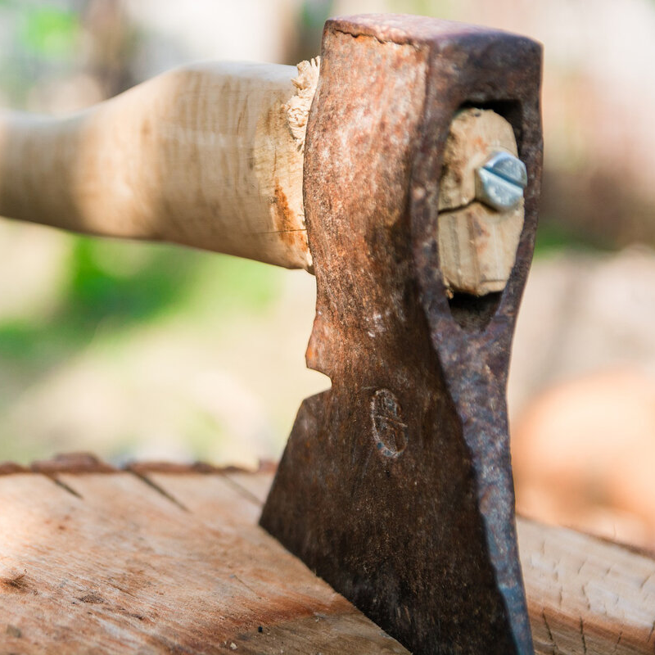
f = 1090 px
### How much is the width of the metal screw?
1.3cm

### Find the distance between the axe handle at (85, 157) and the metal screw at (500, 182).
14.8cm

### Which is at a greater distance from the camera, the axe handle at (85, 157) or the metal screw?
the axe handle

